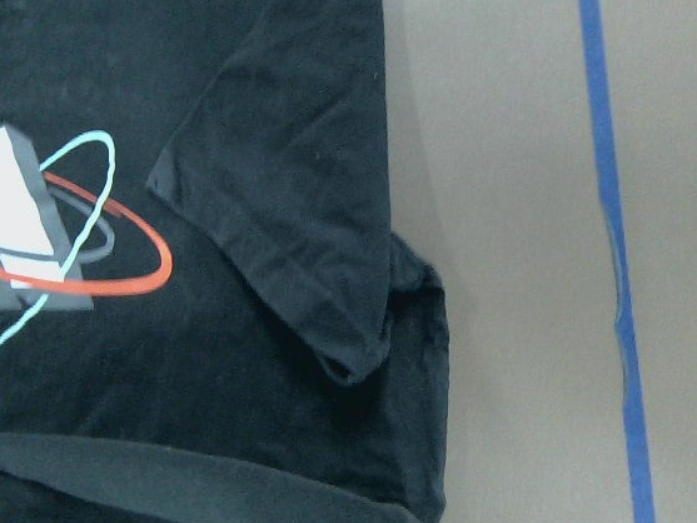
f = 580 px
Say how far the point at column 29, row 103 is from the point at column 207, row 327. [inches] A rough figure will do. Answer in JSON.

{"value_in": 7}

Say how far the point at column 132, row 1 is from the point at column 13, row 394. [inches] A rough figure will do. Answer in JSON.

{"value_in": 10}

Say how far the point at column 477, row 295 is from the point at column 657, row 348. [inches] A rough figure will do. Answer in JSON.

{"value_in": 4}

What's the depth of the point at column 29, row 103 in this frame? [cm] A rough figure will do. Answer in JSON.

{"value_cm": 35}

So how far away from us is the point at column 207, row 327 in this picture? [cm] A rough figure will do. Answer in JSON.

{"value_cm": 33}

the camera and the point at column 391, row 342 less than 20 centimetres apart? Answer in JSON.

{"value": false}

